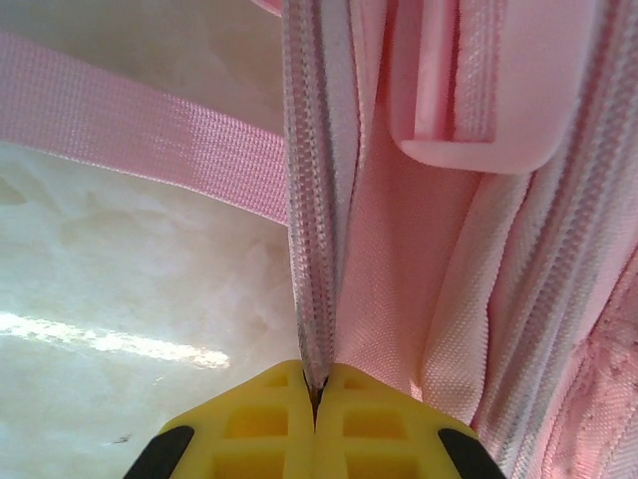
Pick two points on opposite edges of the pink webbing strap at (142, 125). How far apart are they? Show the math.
Physical span ≈ 2.8 cm
Edges: (129, 173), (153, 90)
Span in pixels = √((153 − 129)² + (173 − 90)²) = 86 px
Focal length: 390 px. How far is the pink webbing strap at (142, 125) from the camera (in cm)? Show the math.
Distance = focal length × physical span ÷ span in pixels = 390 × 2.8 ÷ 86 = 12.7 cm
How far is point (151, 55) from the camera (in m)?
0.122
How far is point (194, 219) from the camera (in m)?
0.147
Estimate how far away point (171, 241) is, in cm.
14.6
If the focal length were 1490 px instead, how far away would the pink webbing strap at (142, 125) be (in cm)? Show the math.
Distance = focal length × physical span ÷ span in pixels = 1490 × 2.8 ÷ 86 = 48.5 cm
